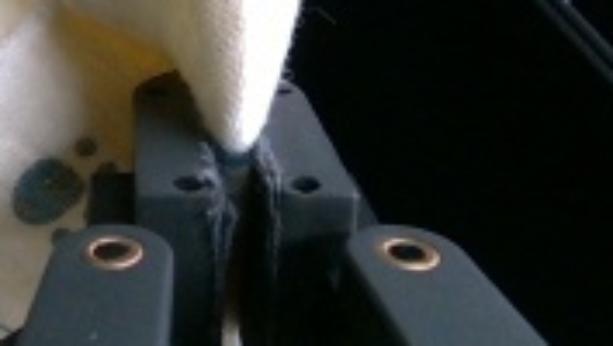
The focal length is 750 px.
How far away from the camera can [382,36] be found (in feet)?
5.055

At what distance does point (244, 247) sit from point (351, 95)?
4.893ft

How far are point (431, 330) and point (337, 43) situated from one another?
1537 millimetres

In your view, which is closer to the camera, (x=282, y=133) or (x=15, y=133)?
(x=282, y=133)

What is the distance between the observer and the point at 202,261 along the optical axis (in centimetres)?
8.3

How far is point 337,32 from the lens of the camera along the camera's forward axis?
5.175 feet

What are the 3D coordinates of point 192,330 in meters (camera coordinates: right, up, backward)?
(-0.013, -0.017, -0.085)

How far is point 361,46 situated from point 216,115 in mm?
1492

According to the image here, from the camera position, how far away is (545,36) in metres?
1.410

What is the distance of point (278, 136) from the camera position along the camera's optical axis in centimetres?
9.4

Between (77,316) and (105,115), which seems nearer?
(77,316)

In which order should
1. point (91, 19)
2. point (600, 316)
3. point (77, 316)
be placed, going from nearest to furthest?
point (77, 316)
point (91, 19)
point (600, 316)

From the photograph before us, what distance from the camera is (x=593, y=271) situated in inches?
55.52

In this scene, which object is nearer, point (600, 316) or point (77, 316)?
point (77, 316)

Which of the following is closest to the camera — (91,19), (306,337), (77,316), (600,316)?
(77,316)

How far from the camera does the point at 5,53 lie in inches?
4.70

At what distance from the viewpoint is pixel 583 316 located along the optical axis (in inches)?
55.90

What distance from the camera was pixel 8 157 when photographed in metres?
0.118

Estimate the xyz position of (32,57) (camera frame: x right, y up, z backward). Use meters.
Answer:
(-0.046, 0.019, -0.121)

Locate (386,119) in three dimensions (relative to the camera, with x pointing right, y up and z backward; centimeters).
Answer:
(14.9, 10.8, -154.3)

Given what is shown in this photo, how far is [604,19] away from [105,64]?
1.392m
